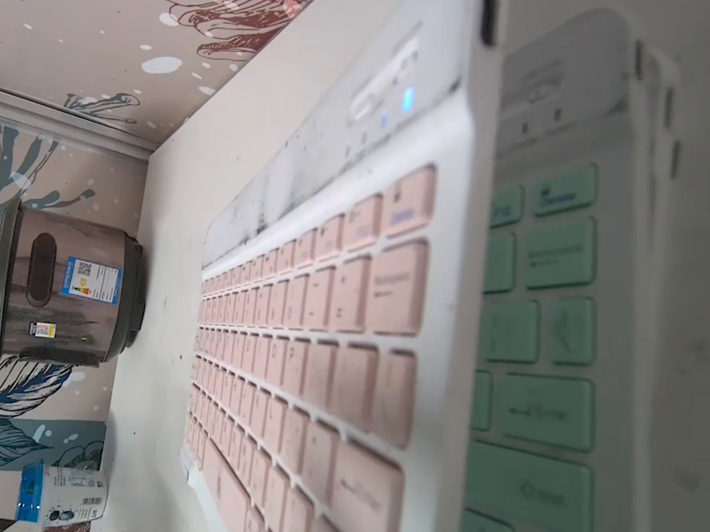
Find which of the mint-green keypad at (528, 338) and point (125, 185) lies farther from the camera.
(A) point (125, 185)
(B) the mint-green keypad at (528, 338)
A
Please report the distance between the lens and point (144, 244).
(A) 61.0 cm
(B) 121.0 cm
A
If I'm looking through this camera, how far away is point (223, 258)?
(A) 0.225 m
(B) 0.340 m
A
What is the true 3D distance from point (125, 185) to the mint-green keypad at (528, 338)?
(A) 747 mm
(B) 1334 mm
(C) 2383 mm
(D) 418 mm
A
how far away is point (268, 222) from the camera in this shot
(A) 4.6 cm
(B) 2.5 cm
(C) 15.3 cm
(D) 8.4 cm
C
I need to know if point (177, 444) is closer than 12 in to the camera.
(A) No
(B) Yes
A
